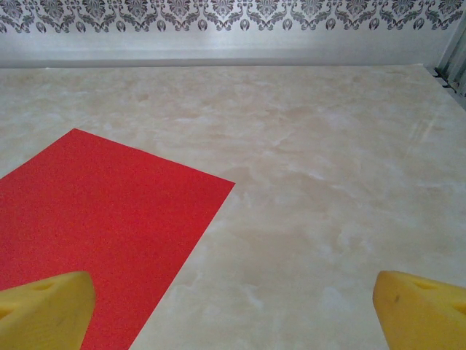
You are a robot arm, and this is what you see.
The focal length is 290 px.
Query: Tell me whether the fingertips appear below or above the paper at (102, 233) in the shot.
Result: below
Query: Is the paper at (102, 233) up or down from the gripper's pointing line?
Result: down
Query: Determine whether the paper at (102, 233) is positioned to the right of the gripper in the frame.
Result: no
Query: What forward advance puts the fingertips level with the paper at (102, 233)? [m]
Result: 0.107 m
